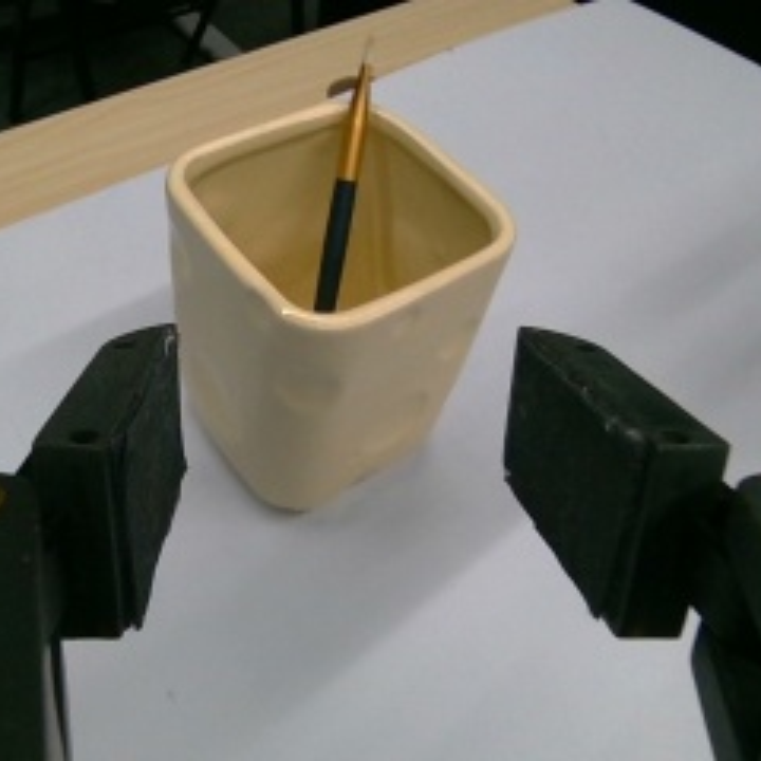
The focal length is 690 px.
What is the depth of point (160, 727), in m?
0.206
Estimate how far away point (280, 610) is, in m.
0.231
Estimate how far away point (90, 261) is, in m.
0.321
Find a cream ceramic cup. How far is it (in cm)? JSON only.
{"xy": [318, 388], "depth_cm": 18.2}
